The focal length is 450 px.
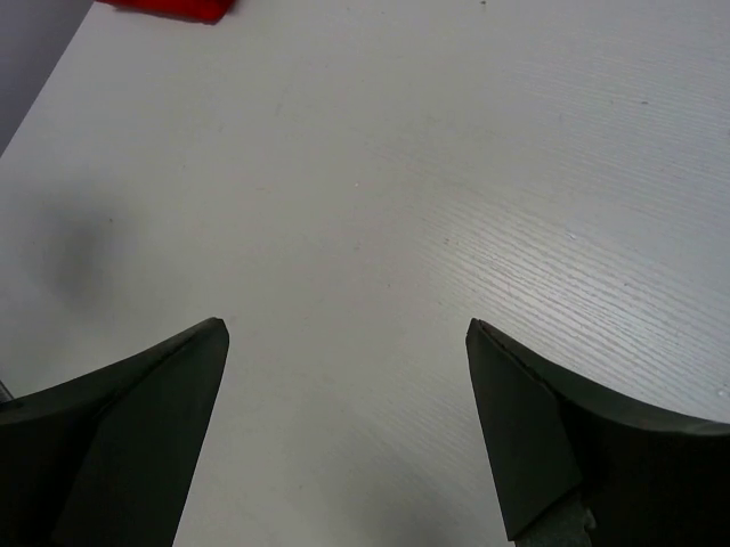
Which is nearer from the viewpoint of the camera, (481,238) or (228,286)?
(481,238)

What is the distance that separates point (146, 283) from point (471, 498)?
0.338 m

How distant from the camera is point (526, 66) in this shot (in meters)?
0.328

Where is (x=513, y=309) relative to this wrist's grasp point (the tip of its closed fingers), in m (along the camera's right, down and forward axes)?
(0.104, 0.003, 0.143)

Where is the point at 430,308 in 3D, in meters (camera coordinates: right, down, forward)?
(0.046, 0.020, 0.314)

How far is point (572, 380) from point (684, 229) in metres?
0.234

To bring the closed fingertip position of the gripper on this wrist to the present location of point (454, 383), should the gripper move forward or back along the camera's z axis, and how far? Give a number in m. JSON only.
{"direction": "forward", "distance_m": 0.147}

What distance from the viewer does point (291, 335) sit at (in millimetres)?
350

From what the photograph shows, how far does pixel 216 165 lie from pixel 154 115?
12.0 centimetres

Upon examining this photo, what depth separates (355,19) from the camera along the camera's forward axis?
1.314 ft

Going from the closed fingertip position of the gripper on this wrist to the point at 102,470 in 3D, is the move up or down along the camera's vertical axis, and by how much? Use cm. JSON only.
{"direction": "down", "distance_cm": 1.7}

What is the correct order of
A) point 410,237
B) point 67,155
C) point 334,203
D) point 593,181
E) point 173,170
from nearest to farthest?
point 593,181
point 410,237
point 334,203
point 173,170
point 67,155

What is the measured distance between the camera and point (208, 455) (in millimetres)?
354

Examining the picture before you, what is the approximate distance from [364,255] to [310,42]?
0.222 meters

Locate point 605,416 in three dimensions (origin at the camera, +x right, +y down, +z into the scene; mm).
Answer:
(38, 22, 71)

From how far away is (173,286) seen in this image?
0.408m

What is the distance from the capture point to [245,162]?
41.0cm

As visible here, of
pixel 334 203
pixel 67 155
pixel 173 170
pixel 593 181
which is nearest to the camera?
pixel 593 181

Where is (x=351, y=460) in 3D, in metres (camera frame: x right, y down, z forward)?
(-0.009, 0.126, 0.310)

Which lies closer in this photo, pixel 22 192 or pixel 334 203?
pixel 334 203

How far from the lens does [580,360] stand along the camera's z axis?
0.272 meters

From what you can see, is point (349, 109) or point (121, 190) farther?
point (121, 190)

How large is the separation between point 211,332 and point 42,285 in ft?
1.521

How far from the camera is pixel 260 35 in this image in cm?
44.2

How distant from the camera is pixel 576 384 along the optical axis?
0.298 feet

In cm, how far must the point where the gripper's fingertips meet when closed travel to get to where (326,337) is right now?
19.2

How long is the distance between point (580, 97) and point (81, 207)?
497 mm
